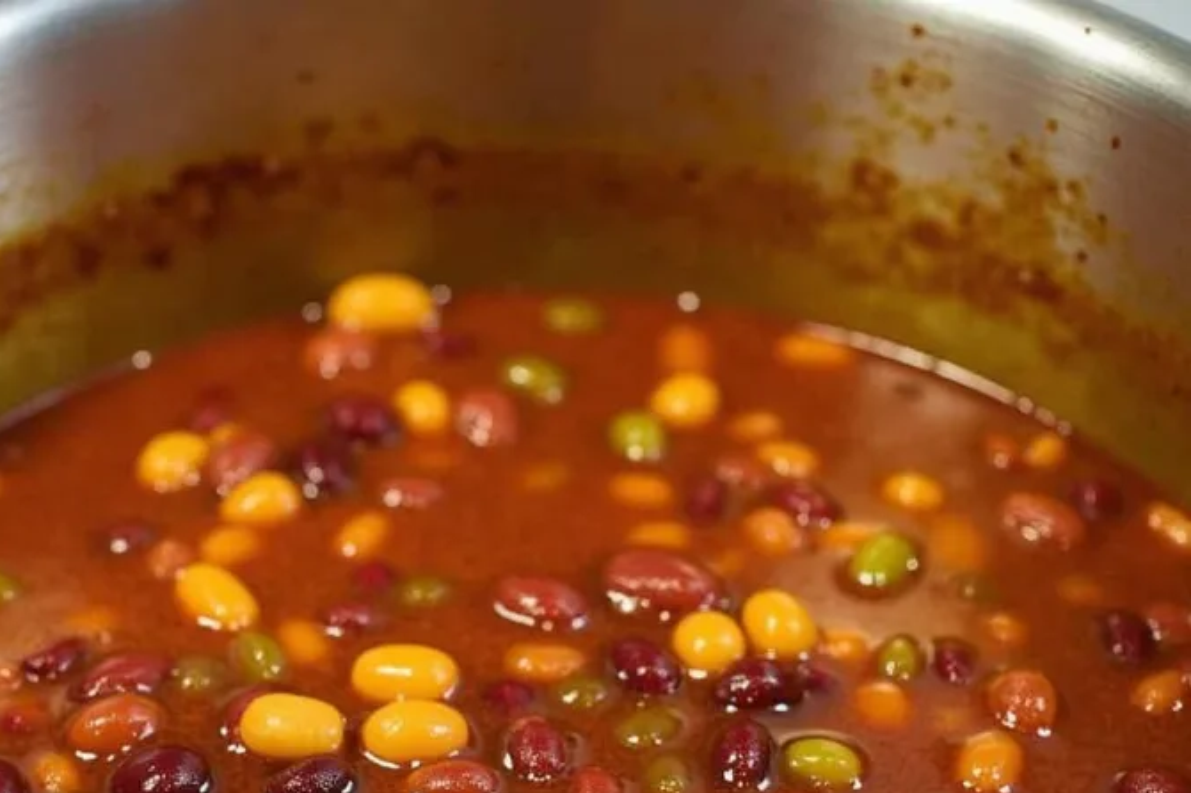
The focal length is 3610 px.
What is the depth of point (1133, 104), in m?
0.511
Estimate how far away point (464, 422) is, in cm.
53.9
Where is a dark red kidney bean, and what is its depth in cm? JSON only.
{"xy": [658, 582], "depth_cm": 50.3}
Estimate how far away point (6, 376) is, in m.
0.542
